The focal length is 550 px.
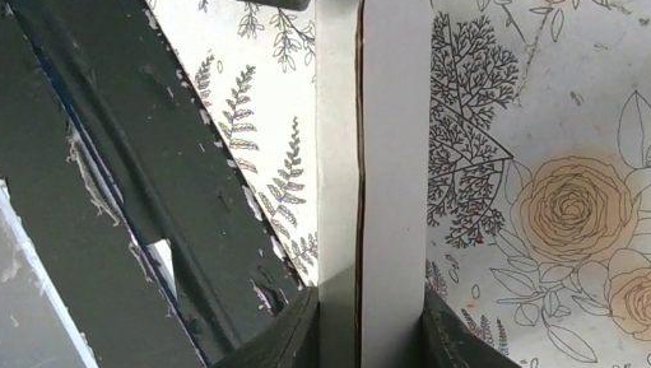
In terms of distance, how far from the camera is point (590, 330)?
0.19m

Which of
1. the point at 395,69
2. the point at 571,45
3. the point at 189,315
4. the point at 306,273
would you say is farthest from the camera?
the point at 189,315

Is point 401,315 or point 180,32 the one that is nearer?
point 401,315

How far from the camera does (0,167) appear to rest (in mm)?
290

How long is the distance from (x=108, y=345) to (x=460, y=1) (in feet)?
0.73

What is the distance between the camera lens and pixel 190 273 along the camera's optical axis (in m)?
0.25

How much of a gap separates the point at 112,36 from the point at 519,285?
20.6cm

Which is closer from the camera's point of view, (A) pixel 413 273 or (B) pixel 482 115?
(A) pixel 413 273

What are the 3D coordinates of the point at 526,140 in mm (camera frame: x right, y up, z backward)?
(72, 16, -194)

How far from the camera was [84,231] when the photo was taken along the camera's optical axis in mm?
272

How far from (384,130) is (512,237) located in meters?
0.10

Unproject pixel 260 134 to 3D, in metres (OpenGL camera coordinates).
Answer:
(-0.026, 0.020, -0.236)

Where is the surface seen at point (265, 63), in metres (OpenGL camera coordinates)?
(-0.024, 0.049, -0.233)

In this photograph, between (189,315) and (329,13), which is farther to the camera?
(189,315)

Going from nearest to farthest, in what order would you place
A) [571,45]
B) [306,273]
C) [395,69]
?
1. [395,69]
2. [571,45]
3. [306,273]

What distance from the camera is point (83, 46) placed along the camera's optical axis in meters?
0.27

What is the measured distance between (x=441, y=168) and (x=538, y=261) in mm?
50

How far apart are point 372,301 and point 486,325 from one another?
0.339ft

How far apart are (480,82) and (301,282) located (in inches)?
4.25

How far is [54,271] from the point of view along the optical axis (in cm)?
28.1

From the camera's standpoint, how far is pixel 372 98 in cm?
11.5

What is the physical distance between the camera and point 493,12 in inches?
7.74

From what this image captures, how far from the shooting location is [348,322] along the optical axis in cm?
12.1
